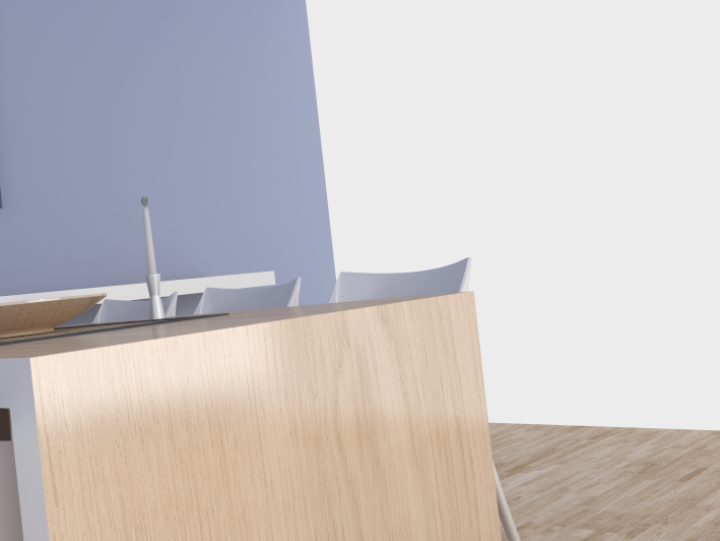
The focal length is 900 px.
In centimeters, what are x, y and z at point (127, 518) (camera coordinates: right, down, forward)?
(-32, 34, 124)

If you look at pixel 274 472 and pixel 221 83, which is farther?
pixel 221 83

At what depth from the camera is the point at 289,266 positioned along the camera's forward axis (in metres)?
4.74

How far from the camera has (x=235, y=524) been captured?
1376 millimetres

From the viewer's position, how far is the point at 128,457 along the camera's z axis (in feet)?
4.09

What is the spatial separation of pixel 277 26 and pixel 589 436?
2.65 metres

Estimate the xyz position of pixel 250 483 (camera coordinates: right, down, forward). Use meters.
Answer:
(-0.17, 0.33, 1.41)

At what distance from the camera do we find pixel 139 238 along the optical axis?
4.06 m

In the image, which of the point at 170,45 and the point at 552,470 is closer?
the point at 552,470

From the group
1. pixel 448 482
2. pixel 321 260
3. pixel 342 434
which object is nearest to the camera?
pixel 342 434

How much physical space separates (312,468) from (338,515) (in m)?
0.11

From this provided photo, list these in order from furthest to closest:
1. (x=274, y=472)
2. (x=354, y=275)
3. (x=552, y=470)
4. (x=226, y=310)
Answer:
(x=552, y=470) > (x=226, y=310) > (x=354, y=275) > (x=274, y=472)

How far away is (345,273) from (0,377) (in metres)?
1.34

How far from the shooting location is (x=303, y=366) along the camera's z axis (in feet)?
4.96

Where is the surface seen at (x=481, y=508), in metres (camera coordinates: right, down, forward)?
(0.25, 0.49, 1.86)

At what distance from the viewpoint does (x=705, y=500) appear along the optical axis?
2692mm

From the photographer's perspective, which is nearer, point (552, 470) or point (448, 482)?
point (448, 482)

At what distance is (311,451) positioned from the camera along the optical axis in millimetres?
1509

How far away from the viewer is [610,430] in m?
3.88

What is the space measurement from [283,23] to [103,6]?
1.13m

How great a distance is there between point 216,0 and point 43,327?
109 inches

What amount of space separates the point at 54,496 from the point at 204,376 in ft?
0.94

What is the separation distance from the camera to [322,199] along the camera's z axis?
16.3 ft
